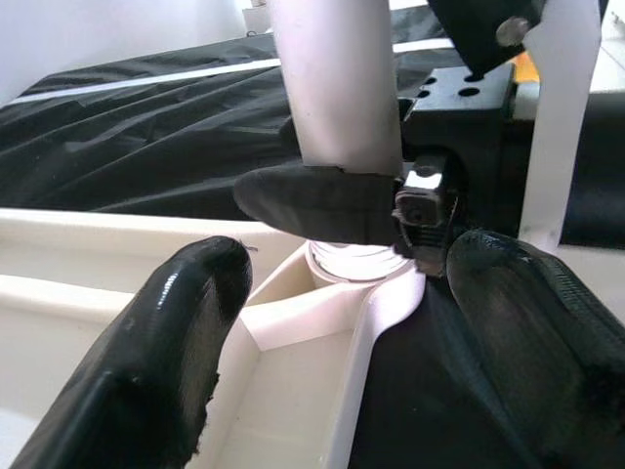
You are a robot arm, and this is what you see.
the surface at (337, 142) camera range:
12.8 cm
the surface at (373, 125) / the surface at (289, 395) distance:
12.1 cm
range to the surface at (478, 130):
9.9 cm
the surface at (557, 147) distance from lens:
9.3 cm
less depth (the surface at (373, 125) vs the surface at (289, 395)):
the surface at (373, 125)
